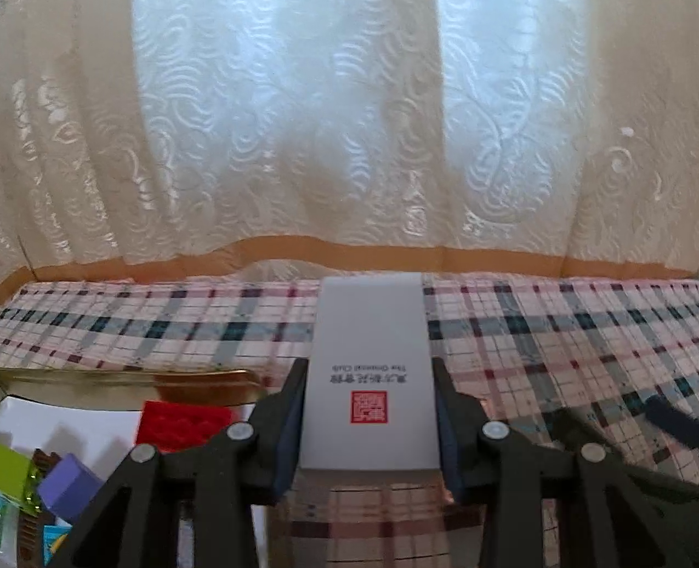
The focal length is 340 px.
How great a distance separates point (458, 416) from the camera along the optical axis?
0.08 meters

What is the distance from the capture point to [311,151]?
11.32 inches

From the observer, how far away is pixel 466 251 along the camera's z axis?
33.2cm

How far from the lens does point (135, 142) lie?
0.821 ft

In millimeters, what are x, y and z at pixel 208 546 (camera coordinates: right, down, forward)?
(-26, 47, 42)

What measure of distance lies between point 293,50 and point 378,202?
0.535ft

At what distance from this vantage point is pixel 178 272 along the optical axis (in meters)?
0.34

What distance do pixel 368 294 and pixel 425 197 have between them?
0.20 metres

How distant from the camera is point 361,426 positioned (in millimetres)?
91

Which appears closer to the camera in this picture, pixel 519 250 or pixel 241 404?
pixel 241 404

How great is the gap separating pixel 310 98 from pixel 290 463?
0.28 metres

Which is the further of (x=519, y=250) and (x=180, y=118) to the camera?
(x=519, y=250)

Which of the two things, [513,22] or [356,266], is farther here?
[356,266]

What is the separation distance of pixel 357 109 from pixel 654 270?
0.44m

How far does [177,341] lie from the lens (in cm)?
27.1

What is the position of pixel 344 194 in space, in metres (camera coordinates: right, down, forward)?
(-0.006, -0.083, 0.305)

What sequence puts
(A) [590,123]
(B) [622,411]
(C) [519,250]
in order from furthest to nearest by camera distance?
(C) [519,250] → (A) [590,123] → (B) [622,411]

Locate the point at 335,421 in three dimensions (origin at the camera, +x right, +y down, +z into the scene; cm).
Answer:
(-0.4, 4.0, 9.2)

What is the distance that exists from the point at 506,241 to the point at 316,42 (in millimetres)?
266

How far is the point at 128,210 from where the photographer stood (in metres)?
0.30

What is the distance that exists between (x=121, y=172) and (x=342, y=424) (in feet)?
1.08

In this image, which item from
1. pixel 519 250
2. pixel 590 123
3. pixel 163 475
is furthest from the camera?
pixel 519 250

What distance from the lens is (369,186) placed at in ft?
0.96
